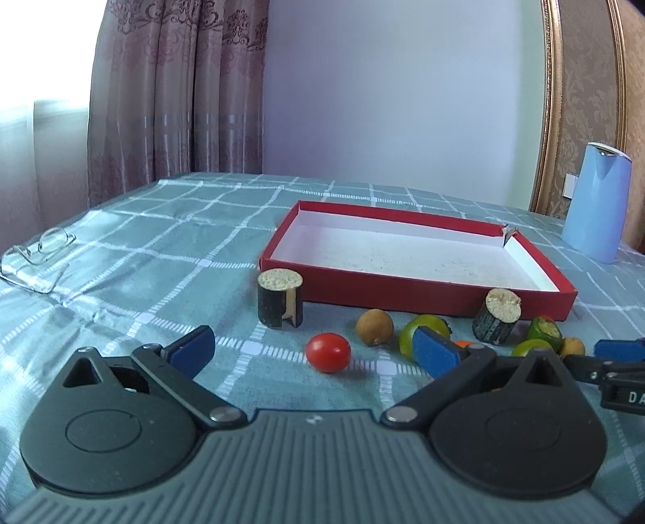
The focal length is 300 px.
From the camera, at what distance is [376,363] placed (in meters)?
0.187

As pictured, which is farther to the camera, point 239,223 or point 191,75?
point 191,75

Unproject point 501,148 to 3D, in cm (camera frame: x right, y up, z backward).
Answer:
(73.4, 41.8, -96.0)

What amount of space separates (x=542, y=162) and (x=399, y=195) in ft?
2.273

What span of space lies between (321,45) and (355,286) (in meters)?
1.269

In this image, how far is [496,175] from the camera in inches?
39.66

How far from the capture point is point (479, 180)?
41.29 inches

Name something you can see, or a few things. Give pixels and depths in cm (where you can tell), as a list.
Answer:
- empty red tray (403, 292): 23.0 cm
- red tomato (327, 352): 17.3 cm
- blue kettle (596, 201)

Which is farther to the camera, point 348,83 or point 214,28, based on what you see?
point 348,83

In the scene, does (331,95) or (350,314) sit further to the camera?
(331,95)

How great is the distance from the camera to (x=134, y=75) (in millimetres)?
703

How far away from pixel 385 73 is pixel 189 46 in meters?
0.765

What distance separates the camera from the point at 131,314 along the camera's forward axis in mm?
206

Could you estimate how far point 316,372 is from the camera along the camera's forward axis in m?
0.177

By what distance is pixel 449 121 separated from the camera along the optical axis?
3.328 feet

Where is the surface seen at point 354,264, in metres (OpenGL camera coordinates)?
(0.042, -0.009, -0.313)

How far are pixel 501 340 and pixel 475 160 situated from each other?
3.467 ft

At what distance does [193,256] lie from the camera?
30.8 cm
